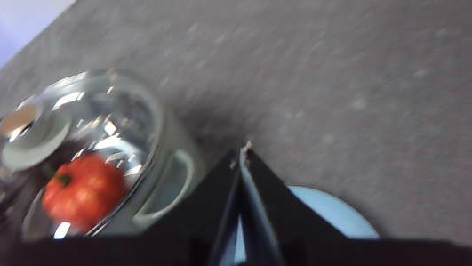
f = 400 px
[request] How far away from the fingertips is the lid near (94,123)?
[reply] It measures 16.5 inches.
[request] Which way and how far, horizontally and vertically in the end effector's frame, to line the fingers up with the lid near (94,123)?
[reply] Shift 7.2 inches left and 6.3 inches down.
